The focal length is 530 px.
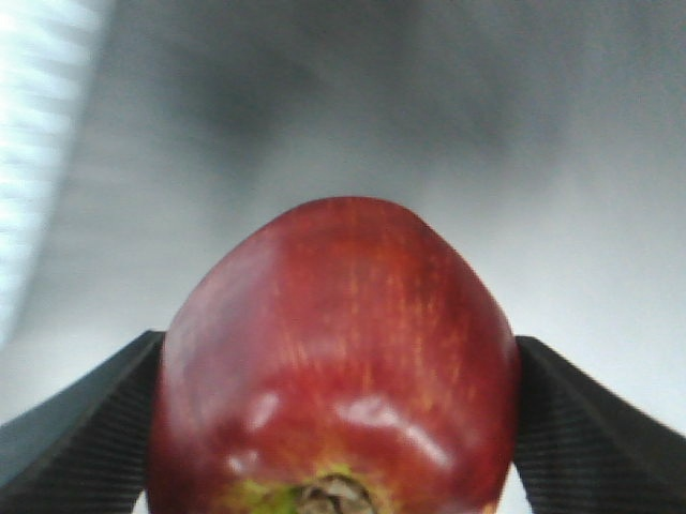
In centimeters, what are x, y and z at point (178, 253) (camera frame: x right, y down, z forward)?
(-8.4, 0.8, 27.0)

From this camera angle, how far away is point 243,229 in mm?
267

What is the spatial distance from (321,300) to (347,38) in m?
0.191

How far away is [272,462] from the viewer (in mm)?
82

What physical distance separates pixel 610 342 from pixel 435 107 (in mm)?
139

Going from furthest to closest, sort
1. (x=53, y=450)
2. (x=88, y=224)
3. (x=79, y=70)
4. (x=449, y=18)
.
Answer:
(x=88, y=224) > (x=449, y=18) > (x=79, y=70) > (x=53, y=450)

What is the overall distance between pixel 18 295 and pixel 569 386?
279mm

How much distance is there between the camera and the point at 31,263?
0.273 m

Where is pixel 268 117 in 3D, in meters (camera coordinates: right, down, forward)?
(-0.037, -0.060, 0.260)

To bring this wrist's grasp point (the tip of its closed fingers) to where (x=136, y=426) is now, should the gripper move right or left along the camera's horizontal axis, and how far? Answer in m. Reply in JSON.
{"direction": "left", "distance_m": 0.039}

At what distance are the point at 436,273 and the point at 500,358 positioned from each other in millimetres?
20

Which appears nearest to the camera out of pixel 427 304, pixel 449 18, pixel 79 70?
pixel 427 304

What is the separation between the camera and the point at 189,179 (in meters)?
0.268

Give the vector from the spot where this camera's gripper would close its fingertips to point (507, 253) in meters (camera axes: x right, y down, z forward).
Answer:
(0.078, -0.023, 0.134)

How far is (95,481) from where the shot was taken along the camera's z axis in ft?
0.277

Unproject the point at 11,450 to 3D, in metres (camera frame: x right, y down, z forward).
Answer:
(-0.044, 0.028, 0.070)

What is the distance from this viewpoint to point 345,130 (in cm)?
25.9

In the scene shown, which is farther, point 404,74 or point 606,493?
point 404,74

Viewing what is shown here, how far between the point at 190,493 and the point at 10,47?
6.75 inches

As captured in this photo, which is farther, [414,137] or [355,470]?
[414,137]

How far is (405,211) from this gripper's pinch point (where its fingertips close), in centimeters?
3.9

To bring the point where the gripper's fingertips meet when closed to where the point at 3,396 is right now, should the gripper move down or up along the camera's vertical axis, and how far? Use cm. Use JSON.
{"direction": "down", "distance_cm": 5.5}

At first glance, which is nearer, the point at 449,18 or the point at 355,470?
the point at 355,470

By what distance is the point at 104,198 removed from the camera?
10.59 inches

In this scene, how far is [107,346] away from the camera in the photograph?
277 millimetres

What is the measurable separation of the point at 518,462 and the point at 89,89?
0.231 metres

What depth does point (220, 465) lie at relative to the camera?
83 millimetres
